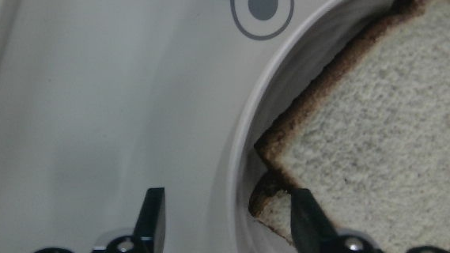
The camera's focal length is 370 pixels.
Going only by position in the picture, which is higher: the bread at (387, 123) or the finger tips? the bread at (387, 123)
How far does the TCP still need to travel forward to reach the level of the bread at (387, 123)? about 0.009 m
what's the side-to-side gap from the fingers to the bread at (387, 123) right by 0.072 m
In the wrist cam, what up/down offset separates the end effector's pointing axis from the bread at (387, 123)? up by 0.036 m
